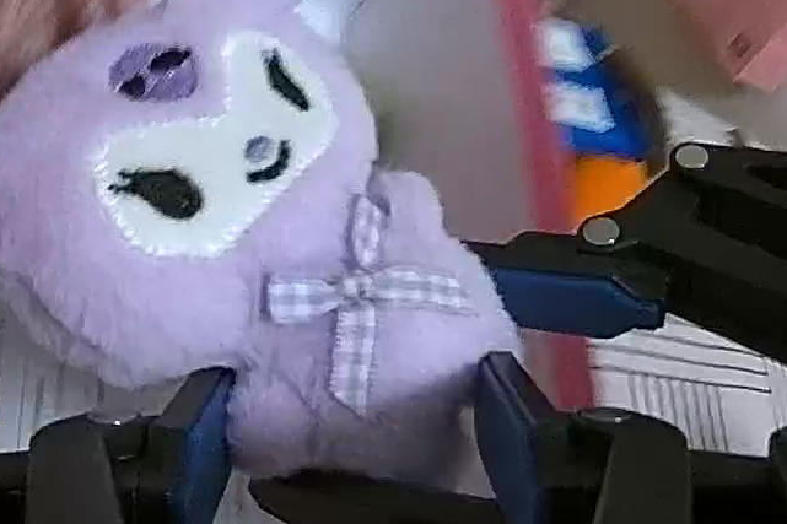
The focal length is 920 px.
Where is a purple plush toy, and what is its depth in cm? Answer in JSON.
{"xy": [172, 199], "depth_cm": 12.7}
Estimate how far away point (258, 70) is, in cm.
14.5
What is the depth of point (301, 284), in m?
0.134
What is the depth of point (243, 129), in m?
0.138
